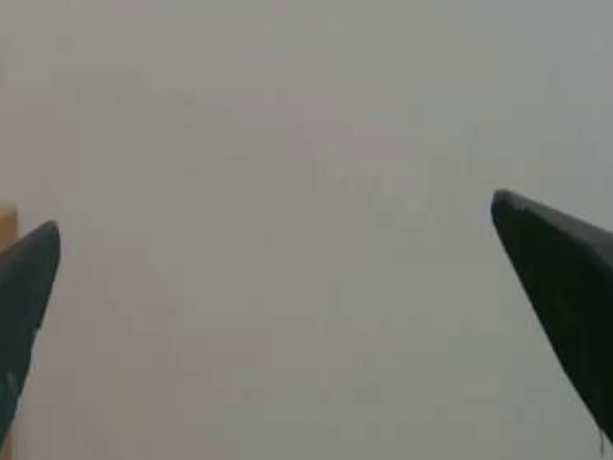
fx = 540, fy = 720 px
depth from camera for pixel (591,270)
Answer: 101 millimeters
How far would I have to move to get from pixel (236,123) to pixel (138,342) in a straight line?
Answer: 259 millimeters
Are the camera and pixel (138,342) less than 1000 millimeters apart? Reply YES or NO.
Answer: YES
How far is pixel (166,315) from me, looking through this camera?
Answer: 709 millimeters
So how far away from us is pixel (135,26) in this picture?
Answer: 644 millimeters
